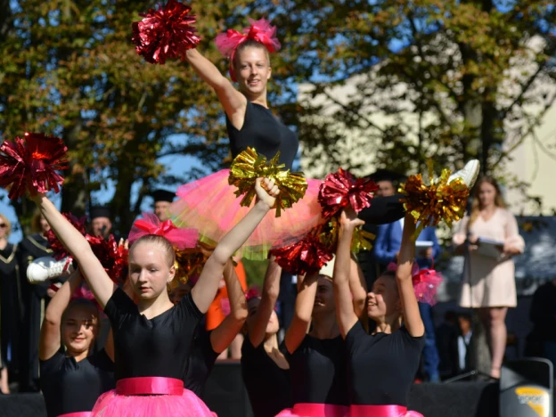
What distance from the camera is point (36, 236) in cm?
1524

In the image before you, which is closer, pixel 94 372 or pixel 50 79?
pixel 94 372

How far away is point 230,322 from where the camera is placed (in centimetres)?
893

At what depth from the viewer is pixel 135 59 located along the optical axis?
65.4 ft

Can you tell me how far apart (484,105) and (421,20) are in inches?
48.8

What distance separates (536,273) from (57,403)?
1558 centimetres

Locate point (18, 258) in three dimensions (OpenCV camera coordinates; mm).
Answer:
(-2187, 424, 15516)

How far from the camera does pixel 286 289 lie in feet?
47.7

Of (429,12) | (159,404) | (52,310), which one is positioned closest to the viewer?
(159,404)

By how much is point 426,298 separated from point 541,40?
15430 millimetres

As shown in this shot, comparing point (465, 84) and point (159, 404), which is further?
point (465, 84)

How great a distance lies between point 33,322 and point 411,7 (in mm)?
7005

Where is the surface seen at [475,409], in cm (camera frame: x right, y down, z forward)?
(132, 134, 1230)

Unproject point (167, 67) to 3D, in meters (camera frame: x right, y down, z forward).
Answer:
(-1.19, -1.52, 19.77)

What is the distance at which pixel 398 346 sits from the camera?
30.3 ft

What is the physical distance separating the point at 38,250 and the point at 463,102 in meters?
7.35

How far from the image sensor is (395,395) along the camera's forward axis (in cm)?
911

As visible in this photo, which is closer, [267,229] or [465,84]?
[267,229]

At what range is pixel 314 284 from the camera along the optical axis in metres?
9.23

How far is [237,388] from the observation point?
40.2ft

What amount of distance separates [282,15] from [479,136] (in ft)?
10.4

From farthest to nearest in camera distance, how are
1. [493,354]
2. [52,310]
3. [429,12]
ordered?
[429,12]
[493,354]
[52,310]

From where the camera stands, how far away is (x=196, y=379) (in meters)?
9.16
